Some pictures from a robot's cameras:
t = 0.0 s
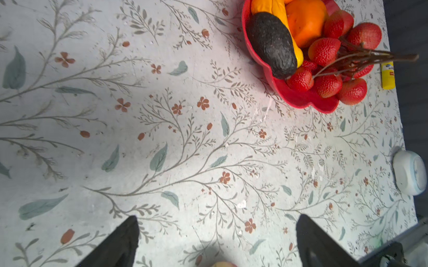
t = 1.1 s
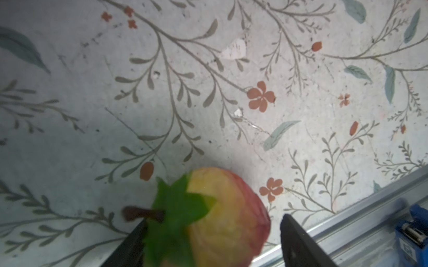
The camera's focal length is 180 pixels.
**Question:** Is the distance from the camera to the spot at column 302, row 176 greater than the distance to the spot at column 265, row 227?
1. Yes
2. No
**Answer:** 1

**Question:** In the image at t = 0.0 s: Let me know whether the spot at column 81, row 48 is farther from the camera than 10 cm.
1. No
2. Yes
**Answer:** 2

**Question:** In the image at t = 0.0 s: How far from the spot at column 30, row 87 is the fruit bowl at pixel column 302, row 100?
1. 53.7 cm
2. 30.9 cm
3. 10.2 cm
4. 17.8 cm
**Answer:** 2

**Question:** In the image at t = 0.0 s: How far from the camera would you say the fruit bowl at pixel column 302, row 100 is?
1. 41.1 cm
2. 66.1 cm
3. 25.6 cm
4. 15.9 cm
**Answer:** 3

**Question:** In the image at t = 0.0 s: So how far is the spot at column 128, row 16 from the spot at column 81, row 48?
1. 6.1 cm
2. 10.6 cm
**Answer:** 1

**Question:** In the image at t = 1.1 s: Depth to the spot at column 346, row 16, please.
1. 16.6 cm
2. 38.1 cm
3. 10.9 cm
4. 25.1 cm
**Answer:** 3

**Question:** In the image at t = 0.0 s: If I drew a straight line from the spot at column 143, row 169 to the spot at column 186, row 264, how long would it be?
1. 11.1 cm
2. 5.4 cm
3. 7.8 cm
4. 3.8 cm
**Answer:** 1

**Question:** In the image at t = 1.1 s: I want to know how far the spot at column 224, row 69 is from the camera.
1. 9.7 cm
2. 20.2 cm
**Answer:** 1

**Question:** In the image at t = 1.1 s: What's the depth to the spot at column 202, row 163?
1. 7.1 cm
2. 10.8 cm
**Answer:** 2

